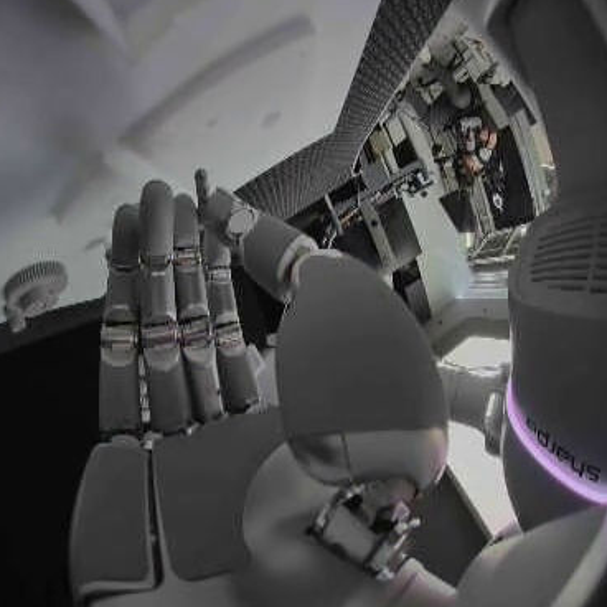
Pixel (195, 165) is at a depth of 0.137 metres.
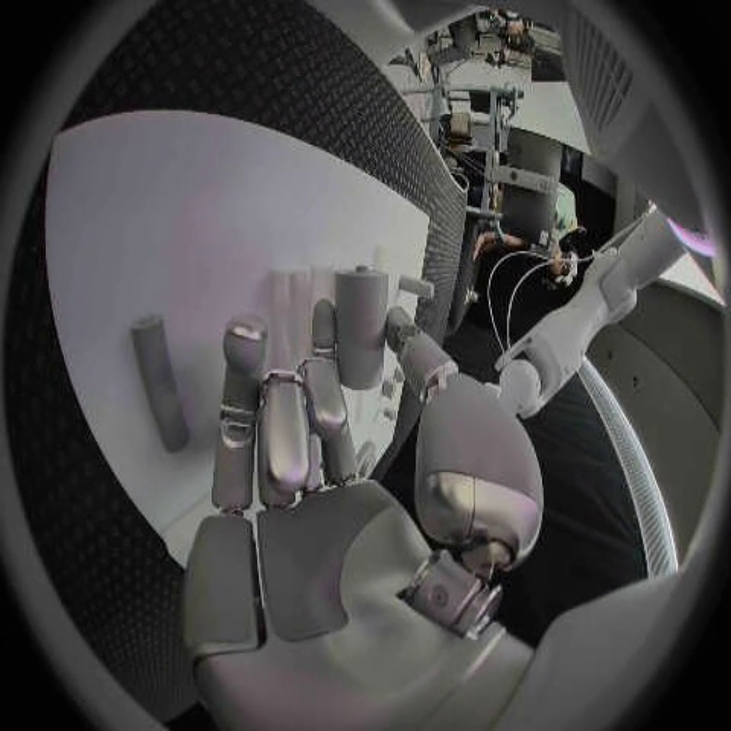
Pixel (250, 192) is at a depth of 0.082 metres.
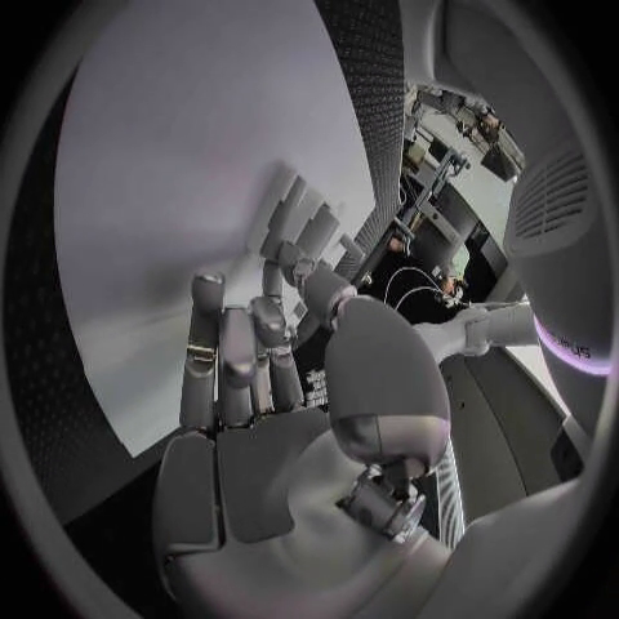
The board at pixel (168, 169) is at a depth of 0.050 metres.
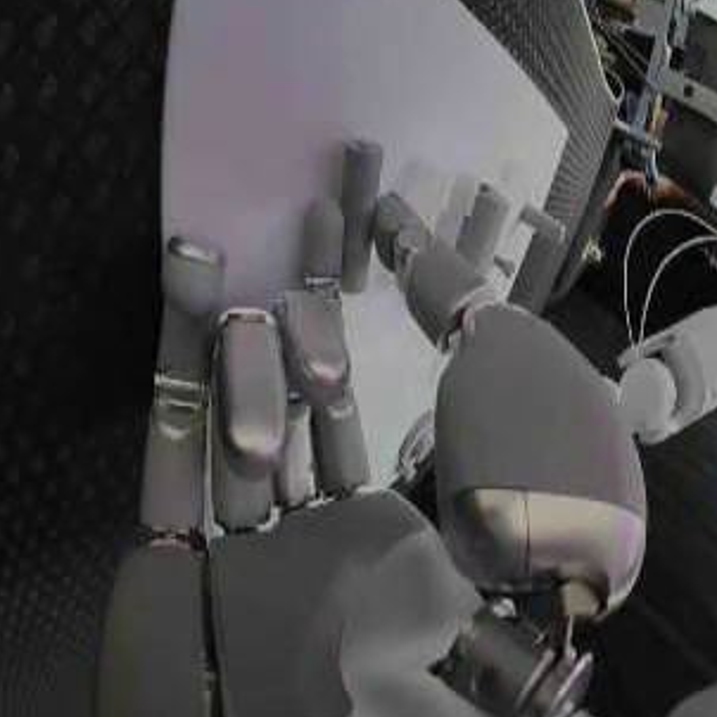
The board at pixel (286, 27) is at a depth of 0.072 metres.
